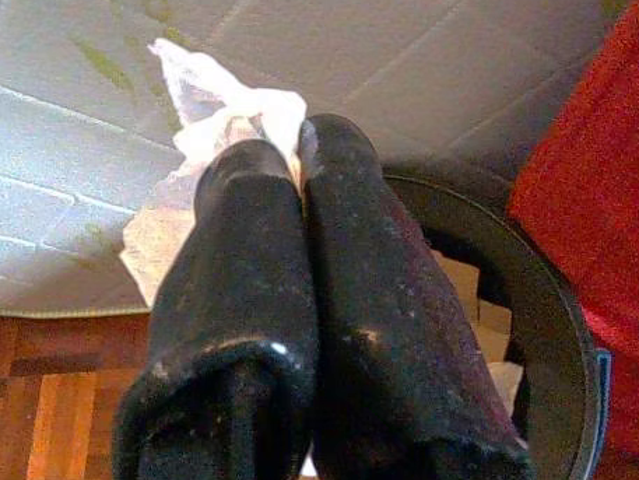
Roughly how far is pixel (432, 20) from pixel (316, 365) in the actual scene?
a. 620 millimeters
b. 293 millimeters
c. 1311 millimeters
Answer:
b.
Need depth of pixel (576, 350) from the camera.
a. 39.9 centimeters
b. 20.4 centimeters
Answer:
a.
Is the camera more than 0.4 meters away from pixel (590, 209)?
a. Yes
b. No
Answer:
b.
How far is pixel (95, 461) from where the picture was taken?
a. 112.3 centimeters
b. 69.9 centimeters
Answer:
b.
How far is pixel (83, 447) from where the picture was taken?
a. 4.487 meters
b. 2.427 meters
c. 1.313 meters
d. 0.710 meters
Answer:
d.
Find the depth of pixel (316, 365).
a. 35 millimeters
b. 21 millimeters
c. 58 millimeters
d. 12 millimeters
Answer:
c.
